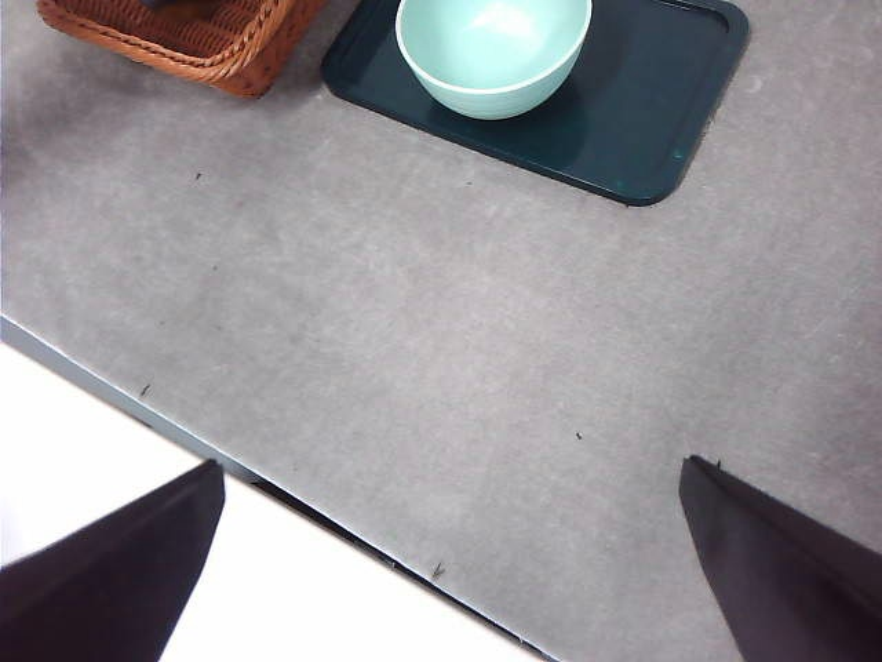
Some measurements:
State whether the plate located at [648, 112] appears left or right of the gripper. right
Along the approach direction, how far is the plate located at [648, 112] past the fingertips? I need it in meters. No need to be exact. 0.33
